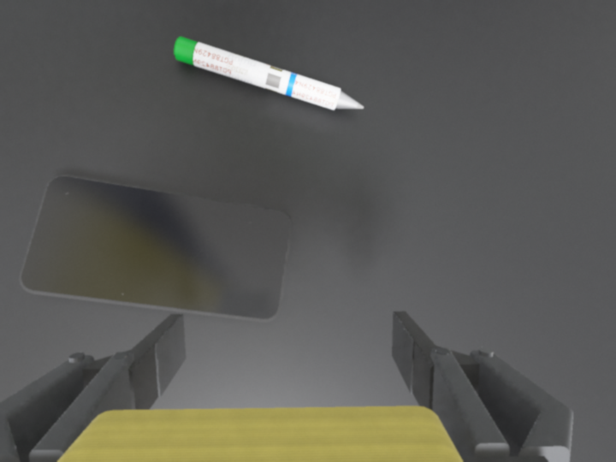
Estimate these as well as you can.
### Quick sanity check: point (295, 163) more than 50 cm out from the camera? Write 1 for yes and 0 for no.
0

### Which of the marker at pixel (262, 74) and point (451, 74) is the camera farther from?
point (451, 74)

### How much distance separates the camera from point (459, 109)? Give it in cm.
approximately 28 cm

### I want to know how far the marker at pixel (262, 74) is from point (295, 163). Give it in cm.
approximately 6 cm

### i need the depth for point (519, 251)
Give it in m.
approximately 0.26 m

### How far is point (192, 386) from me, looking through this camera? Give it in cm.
approximately 21 cm

